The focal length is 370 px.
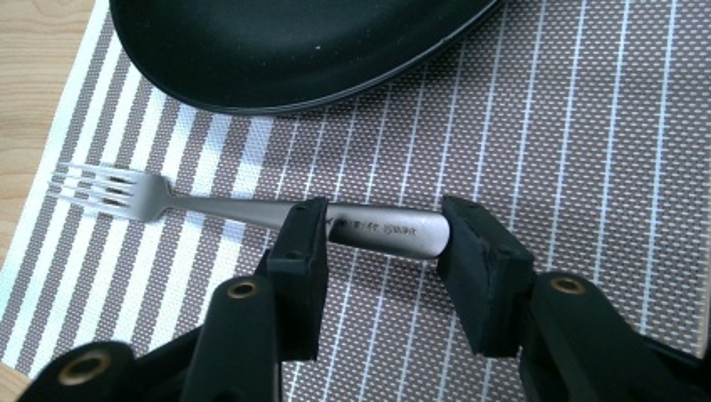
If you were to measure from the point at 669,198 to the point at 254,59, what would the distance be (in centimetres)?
16.0

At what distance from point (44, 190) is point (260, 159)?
0.462 feet

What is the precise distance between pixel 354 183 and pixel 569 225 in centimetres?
7.5

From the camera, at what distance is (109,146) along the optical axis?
0.631 ft

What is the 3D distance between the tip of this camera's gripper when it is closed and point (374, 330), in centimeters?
4.0

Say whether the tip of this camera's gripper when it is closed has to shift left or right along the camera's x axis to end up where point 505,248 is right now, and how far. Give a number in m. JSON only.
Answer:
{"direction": "right", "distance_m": 0.021}

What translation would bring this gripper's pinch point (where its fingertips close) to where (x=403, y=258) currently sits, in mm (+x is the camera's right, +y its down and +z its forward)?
(9, 12, 18)

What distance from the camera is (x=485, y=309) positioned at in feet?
0.244

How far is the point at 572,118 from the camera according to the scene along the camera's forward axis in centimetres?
12.1

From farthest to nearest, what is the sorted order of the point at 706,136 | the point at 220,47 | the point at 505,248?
the point at 220,47, the point at 706,136, the point at 505,248

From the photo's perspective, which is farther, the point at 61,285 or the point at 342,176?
the point at 61,285

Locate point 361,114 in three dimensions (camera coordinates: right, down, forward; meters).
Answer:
(0.003, -0.035, 0.147)

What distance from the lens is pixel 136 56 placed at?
159 mm

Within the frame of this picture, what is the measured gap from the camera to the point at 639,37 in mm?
119

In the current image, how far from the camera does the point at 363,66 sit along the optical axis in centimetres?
13.0

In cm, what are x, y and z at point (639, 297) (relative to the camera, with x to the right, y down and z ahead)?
(8.3, 2.8, 10.5)

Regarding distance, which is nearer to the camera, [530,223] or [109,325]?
[530,223]

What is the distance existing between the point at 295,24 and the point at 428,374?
5.89 inches

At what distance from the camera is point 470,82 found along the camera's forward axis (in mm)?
135

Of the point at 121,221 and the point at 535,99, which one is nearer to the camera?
the point at 535,99

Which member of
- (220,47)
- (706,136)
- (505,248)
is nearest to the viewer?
(505,248)

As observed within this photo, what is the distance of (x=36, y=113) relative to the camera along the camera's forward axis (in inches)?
8.68

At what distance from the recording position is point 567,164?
11.9 centimetres

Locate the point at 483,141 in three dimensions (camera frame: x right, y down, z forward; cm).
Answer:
(4.6, -2.2, 12.9)

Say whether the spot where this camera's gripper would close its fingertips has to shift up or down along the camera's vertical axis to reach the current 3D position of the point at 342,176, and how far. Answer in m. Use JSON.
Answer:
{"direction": "up", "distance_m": 0.018}

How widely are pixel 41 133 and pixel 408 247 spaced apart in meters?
0.239

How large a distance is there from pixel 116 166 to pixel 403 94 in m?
0.151
